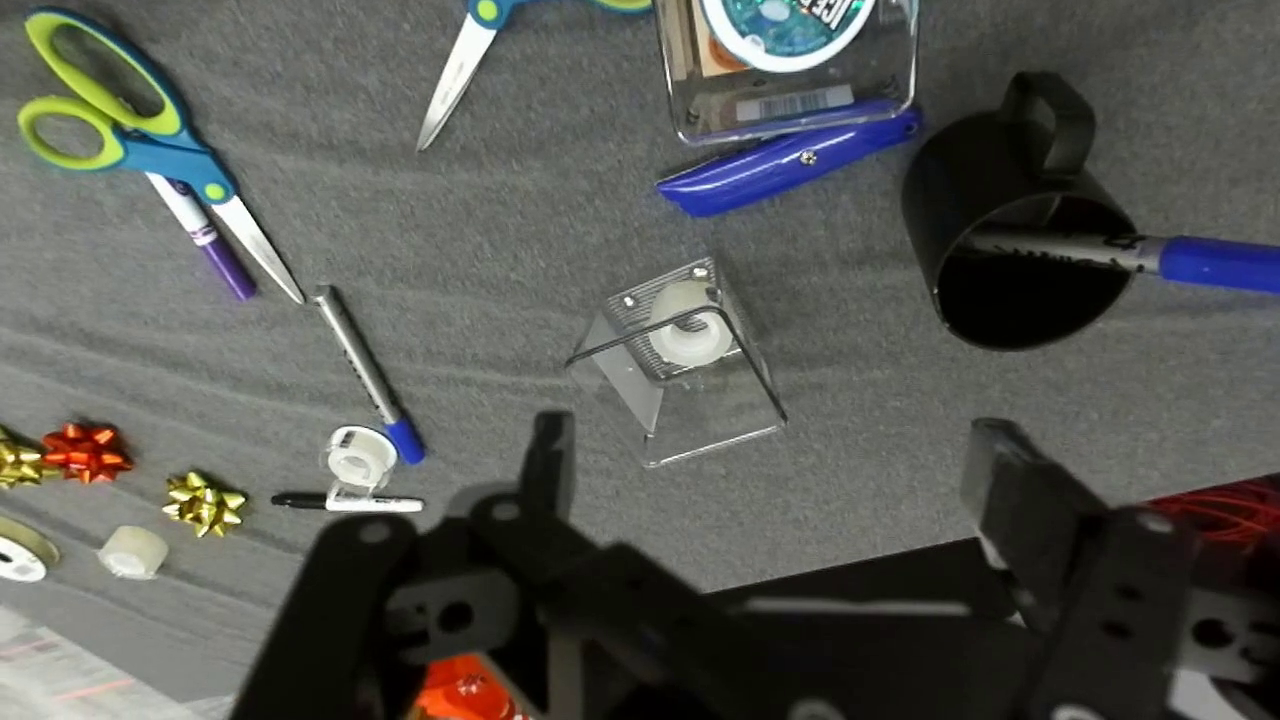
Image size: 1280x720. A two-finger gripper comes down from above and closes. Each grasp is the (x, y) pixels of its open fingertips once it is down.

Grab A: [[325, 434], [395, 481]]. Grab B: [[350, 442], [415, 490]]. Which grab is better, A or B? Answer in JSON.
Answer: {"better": "A", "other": "finger_hits_object"}

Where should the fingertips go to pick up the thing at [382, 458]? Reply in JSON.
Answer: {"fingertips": [[304, 444], [412, 459]]}

